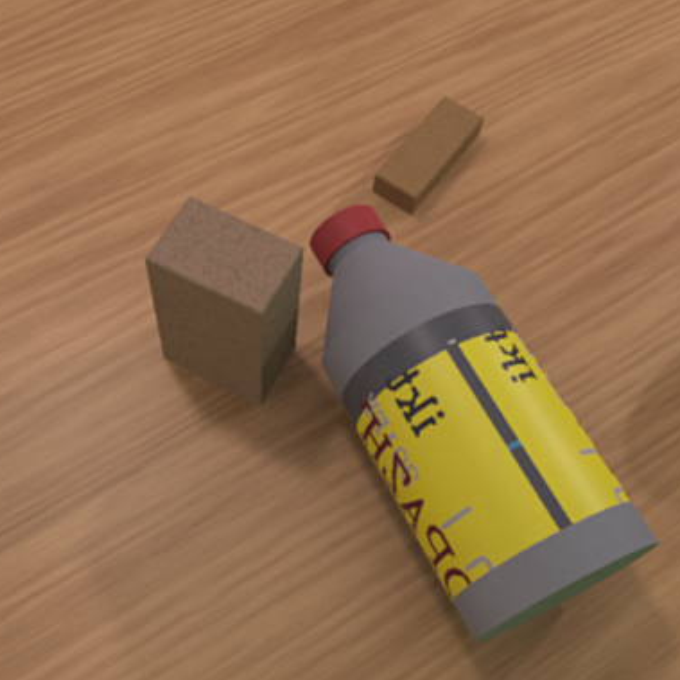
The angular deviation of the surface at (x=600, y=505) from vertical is 68 degrees.
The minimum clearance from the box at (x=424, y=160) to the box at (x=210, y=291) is 8.6 centimetres.
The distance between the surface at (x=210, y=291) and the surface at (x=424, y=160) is 15.3 centimetres.
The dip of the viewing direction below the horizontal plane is 62 degrees.
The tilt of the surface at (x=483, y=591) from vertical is 29 degrees.
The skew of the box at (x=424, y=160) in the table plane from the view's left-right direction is 55 degrees.
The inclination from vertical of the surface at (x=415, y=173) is 90 degrees.
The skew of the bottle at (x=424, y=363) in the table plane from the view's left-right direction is 62 degrees.
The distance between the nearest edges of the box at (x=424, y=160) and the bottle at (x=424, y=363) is 3.7 centimetres.
